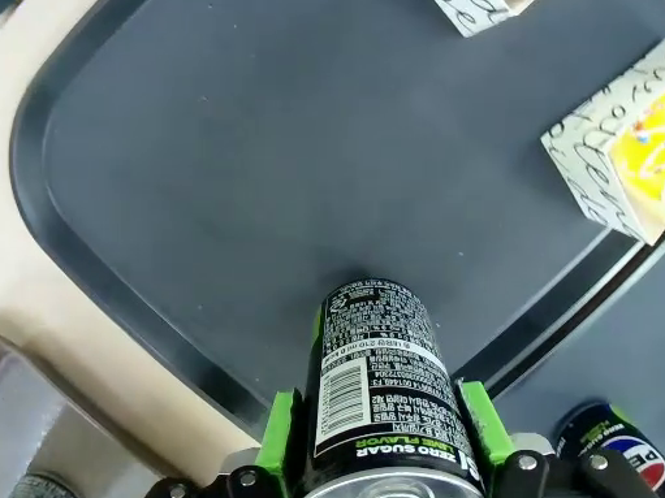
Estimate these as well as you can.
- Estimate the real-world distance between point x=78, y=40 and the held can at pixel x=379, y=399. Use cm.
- ~18.8 centimetres
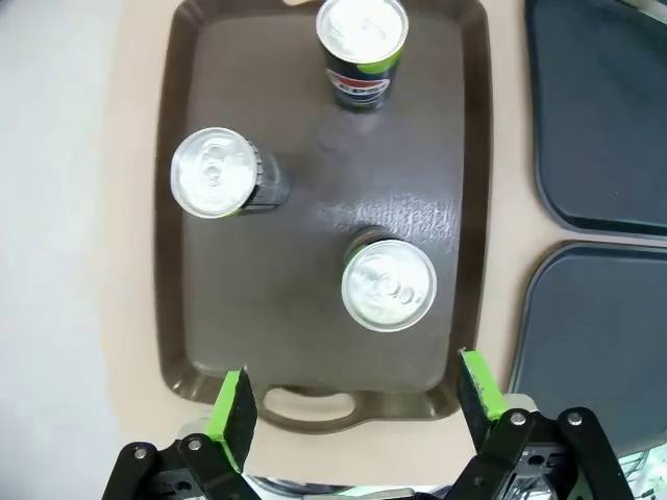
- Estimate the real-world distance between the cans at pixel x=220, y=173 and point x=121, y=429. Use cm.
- ~36.2 centimetres
